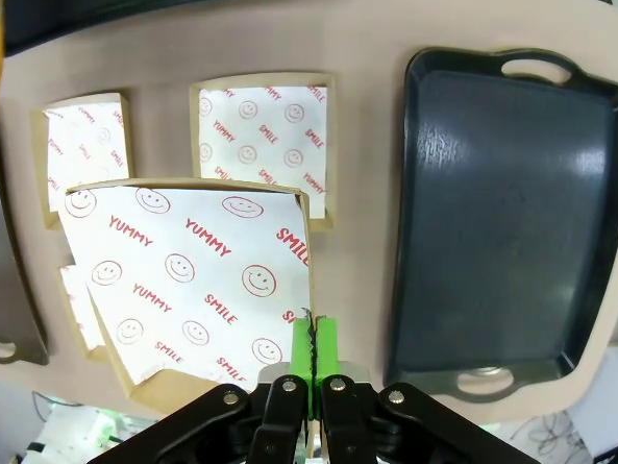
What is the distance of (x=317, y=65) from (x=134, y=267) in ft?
0.845

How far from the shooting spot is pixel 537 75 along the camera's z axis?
1.028 feet

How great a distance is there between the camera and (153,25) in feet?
1.036

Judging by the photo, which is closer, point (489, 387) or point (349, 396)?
point (349, 396)

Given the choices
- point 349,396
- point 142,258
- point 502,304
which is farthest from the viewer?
point 502,304

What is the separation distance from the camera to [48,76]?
33.5cm

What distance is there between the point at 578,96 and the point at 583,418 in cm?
192.7

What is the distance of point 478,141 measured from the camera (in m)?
0.343

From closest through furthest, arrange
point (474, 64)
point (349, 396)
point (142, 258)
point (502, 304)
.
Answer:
1. point (349, 396)
2. point (142, 258)
3. point (474, 64)
4. point (502, 304)

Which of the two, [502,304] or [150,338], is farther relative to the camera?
[502,304]

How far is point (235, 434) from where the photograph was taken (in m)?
0.092

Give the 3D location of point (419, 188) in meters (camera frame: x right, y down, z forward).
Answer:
(0.109, -0.044, 0.362)

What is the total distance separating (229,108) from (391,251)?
0.218 meters

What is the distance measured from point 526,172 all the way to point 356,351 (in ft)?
0.923

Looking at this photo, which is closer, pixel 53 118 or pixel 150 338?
pixel 150 338

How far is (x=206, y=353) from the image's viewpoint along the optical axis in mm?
174

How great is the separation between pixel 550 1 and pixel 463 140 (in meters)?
0.193

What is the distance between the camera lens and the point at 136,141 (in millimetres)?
360

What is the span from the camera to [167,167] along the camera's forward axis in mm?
370

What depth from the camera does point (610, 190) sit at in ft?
1.133

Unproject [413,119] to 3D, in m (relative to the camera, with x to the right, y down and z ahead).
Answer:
(0.097, -0.105, 0.334)

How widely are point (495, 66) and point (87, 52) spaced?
1.370ft

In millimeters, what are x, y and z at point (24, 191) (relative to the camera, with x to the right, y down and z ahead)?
(-362, -54, 384)
